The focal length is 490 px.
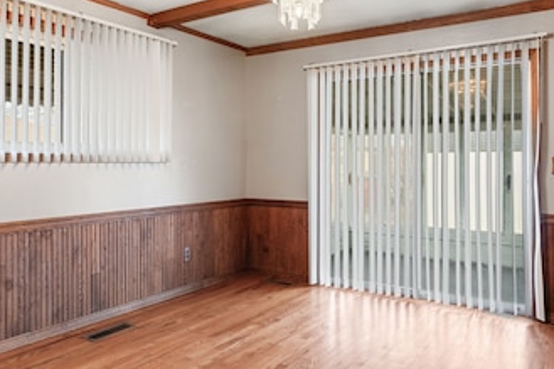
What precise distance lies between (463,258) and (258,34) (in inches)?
109

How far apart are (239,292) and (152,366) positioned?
5.84ft

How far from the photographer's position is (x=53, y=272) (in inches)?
132

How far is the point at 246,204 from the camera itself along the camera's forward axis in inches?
215

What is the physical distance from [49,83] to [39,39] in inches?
11.9

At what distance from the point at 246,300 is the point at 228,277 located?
2.61 ft

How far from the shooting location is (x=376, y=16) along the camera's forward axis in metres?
4.32

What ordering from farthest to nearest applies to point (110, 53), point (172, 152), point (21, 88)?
point (172, 152)
point (110, 53)
point (21, 88)

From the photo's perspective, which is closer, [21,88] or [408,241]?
[21,88]

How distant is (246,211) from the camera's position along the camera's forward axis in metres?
5.48

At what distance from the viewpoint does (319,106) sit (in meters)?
4.96

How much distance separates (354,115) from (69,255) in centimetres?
285

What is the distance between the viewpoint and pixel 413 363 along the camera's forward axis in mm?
3197

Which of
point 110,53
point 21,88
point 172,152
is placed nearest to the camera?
point 21,88

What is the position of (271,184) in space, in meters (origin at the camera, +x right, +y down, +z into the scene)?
(-0.08, -0.01, 5.36)

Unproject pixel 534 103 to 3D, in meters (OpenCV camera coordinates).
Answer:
(1.99, -0.65, 4.12)

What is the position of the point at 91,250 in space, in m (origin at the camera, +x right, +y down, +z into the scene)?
(-1.44, 0.51, 3.66)

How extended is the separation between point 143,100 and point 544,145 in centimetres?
323

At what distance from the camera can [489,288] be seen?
4.31 metres

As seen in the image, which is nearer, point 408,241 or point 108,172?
point 108,172

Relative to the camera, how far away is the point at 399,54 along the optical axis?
452 cm

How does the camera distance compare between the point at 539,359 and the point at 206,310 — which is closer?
the point at 539,359

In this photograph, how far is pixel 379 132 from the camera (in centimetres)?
464
